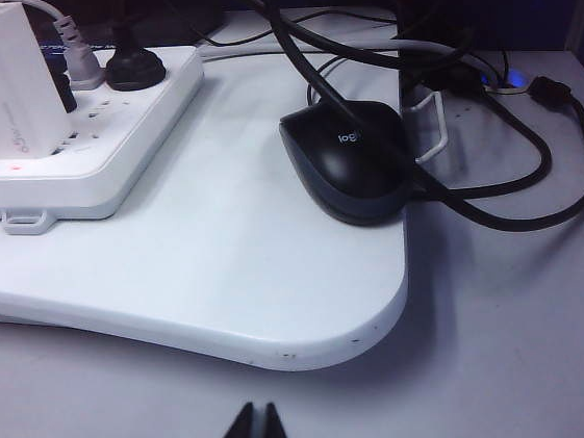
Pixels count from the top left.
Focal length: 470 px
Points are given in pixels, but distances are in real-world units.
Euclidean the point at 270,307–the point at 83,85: 21.4 centimetres
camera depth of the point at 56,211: 24.6 centimetres
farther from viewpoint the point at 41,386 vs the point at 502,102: The point at 502,102
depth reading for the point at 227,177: 27.2 centimetres
